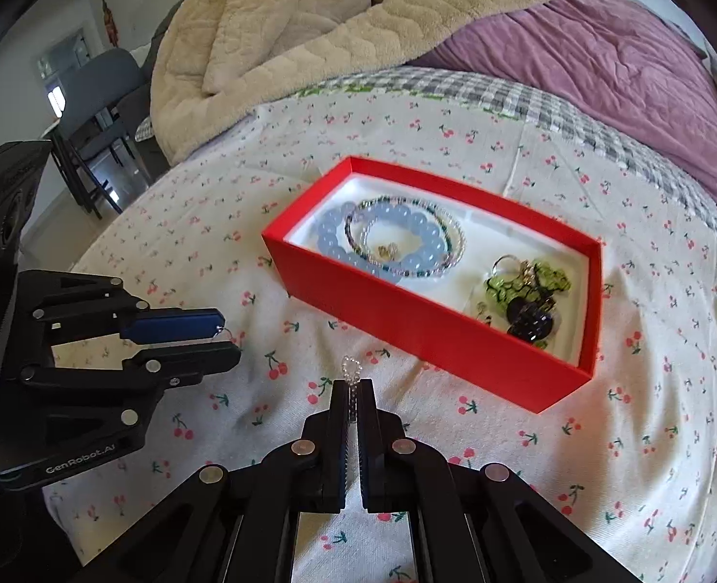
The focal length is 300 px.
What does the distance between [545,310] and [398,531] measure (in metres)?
0.129

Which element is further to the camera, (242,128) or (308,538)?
(242,128)

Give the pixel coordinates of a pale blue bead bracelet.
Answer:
[381,243]

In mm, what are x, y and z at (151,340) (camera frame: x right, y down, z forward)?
(-111, 24, 130)

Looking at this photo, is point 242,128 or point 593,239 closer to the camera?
point 593,239

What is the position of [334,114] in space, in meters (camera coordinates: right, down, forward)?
(-0.031, -0.239, 0.349)

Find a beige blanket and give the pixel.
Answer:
(328,36)

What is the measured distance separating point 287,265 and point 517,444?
161 millimetres

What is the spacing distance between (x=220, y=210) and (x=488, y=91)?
369 millimetres

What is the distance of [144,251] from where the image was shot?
275mm

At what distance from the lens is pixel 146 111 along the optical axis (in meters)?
0.745

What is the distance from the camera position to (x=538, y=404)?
126mm

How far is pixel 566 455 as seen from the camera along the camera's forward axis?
0.113 meters

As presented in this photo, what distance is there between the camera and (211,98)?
47.8 cm

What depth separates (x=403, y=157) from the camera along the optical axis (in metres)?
0.267

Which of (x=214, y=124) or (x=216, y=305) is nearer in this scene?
(x=216, y=305)

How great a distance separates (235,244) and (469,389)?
7.96 inches

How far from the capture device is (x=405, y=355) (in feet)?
0.534

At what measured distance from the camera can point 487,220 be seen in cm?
16.6
